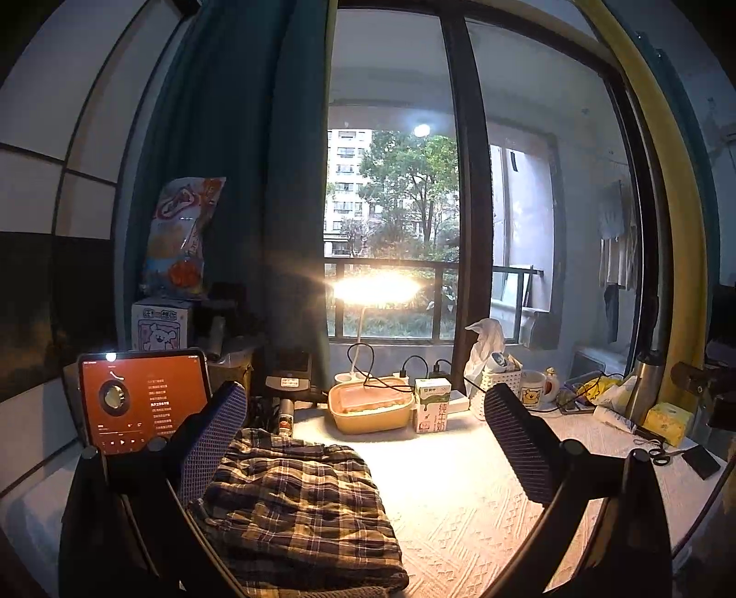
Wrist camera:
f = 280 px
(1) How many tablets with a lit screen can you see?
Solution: Just one
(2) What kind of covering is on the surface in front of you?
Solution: It is covered with a white, textured cloth.
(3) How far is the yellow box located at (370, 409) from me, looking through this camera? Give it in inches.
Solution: 20.2 in.
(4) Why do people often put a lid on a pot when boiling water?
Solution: The lid keeps heat in, so the water boils faster.
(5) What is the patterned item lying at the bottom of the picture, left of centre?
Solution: A folded plaid cloth or garment
